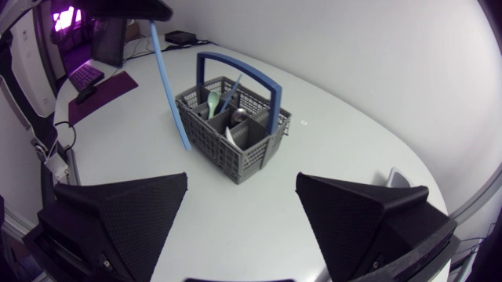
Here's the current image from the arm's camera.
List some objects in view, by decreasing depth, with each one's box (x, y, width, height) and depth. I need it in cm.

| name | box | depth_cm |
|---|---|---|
| black monitor | [91, 17, 36, 50] | 71.3 |
| dark mouse pad | [68, 71, 70, 54] | 62.4 |
| green spoon | [208, 91, 12, 28] | 37.9 |
| gray cutlery basket | [176, 52, 115, 132] | 28.6 |

